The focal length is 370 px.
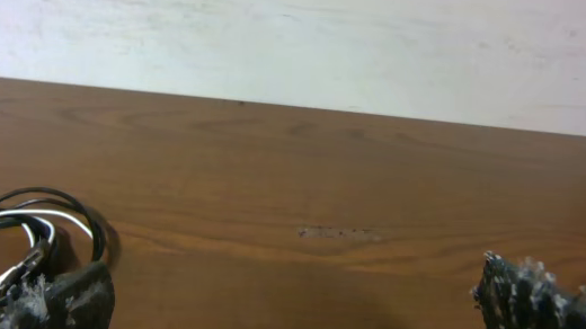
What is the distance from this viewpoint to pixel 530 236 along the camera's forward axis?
15.20 inches

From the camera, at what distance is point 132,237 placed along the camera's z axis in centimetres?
33.0

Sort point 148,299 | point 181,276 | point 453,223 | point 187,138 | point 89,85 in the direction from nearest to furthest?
point 148,299 → point 181,276 → point 453,223 → point 187,138 → point 89,85

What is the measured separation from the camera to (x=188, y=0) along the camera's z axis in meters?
0.538

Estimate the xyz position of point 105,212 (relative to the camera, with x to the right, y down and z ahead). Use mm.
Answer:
(-184, 47, 355)

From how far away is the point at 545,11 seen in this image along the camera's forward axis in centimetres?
53.4

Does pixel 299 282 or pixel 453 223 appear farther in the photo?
pixel 453 223

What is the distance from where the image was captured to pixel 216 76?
0.597 metres

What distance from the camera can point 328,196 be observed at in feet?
1.353

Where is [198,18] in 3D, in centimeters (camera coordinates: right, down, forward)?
(-14.2, -22.0, 55.1)

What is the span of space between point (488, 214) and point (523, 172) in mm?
138

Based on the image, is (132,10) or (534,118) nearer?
(132,10)

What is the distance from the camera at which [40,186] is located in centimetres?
37.9

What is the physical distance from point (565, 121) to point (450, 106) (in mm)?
201

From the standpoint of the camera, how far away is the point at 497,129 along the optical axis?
622mm

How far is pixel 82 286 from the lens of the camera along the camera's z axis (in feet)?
0.262

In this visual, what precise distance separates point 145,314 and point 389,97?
488 mm

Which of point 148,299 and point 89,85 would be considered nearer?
point 148,299

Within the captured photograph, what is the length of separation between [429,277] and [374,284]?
0.175ft

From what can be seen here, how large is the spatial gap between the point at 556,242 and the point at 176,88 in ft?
1.845

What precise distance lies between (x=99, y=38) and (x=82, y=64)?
0.188 feet

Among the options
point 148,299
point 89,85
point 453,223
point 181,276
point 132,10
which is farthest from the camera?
point 89,85

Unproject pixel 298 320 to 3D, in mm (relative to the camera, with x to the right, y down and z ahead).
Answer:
(4, 118, 275)
